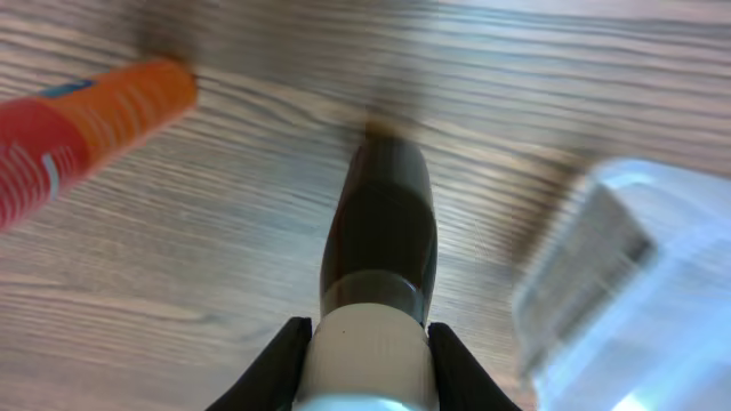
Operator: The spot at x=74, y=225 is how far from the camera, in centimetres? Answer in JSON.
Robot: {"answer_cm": 21.4}
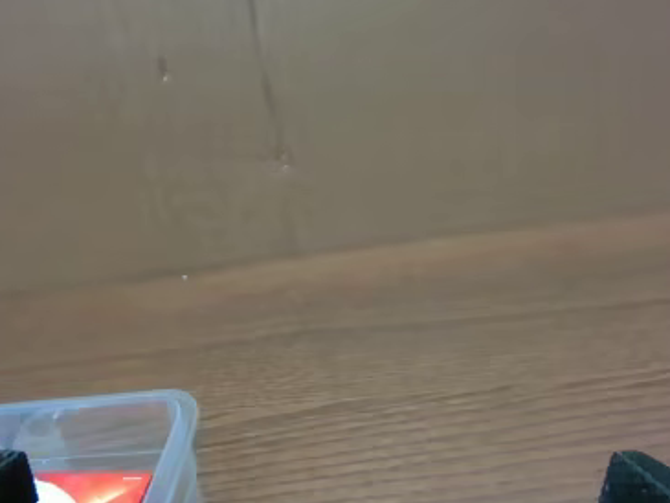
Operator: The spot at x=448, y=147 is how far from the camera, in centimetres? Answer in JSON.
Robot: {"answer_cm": 60.1}
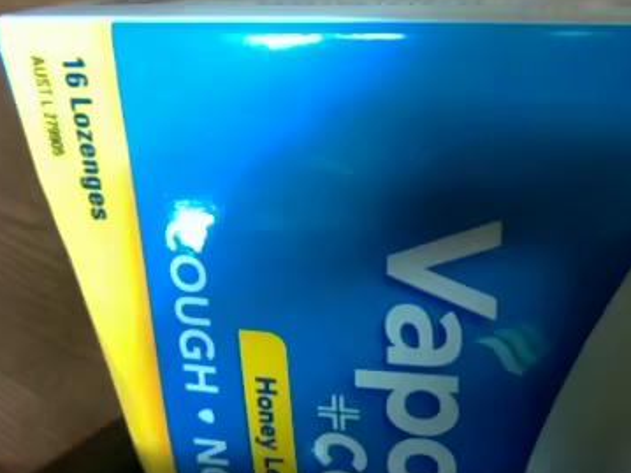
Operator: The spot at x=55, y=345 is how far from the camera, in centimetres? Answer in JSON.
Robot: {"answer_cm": 41.7}
